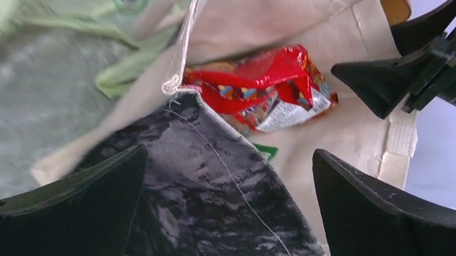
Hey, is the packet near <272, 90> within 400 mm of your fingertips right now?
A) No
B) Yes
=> B)
